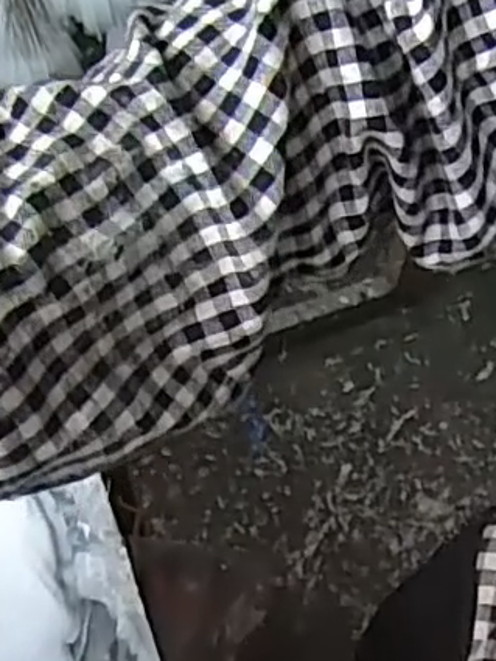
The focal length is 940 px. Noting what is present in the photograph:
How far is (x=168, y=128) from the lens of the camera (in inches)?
9.83

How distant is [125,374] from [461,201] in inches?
4.75

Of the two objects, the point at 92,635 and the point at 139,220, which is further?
the point at 92,635

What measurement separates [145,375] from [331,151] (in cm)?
8.9

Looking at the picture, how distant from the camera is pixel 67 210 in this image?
24.1 centimetres

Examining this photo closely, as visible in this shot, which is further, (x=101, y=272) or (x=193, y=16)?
(x=193, y=16)

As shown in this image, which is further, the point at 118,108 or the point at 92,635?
the point at 92,635

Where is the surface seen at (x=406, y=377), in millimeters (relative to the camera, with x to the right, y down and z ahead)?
(204, 61, 1216)

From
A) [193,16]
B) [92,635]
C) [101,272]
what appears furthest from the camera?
[92,635]

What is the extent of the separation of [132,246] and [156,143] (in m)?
0.03

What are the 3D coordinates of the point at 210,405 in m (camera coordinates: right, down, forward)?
(-0.011, 0.023, 0.282)

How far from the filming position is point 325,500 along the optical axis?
1.11 meters

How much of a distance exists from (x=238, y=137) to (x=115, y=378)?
74 millimetres

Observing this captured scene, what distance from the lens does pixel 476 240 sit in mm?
311

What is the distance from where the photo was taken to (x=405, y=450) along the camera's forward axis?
1.16 meters

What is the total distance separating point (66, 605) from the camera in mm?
349

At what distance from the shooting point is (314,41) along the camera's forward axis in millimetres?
273

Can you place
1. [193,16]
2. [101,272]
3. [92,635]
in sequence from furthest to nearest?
[92,635] > [193,16] > [101,272]

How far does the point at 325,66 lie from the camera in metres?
0.28

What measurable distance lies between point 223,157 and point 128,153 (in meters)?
0.03

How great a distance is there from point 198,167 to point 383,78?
72mm

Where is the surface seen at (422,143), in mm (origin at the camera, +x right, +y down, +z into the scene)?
(57, -60, 312)

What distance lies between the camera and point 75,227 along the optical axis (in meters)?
0.24
